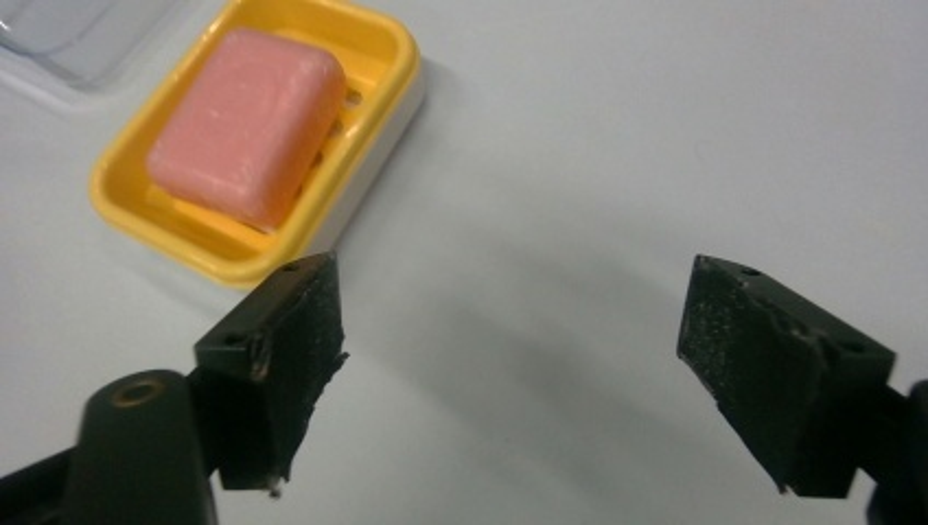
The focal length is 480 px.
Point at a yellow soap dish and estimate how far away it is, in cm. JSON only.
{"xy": [360, 149], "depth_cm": 18.8}
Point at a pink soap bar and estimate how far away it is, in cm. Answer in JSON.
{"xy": [233, 152], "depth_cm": 17.8}
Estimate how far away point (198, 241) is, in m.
0.185
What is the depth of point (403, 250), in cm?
20.5
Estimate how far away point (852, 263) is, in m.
0.194
